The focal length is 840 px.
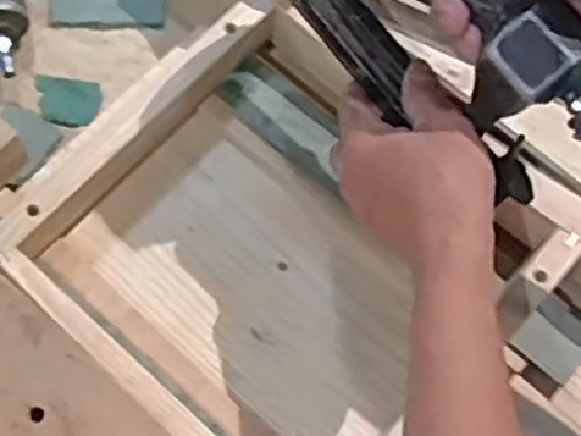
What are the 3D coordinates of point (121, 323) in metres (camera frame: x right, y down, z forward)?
(-0.115, 0.071, 0.560)

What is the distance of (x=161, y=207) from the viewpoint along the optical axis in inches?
23.72

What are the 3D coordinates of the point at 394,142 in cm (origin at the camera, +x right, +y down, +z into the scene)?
(5.6, -4.2, 47.6)

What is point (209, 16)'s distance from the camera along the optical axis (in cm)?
67.2

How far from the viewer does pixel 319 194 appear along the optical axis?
61.3 centimetres

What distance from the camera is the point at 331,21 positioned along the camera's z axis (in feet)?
1.817

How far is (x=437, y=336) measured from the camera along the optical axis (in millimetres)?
413

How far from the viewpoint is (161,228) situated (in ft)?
1.956

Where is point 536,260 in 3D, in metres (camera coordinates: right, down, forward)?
(0.158, 0.028, 0.567)

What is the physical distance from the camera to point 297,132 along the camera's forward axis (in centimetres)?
62.2

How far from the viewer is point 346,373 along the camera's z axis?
57.6cm

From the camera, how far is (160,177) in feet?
2.016
